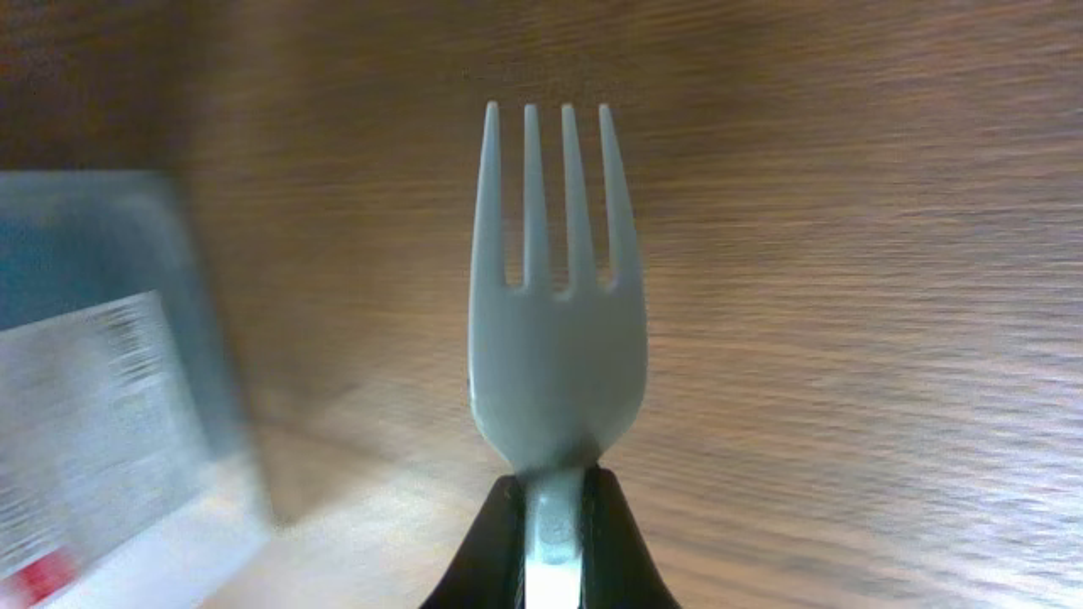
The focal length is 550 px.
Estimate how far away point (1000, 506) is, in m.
0.105
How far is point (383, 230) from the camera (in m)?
0.160
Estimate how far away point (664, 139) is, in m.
0.115
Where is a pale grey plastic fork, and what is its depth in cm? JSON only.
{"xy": [559, 344], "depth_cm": 8.5}
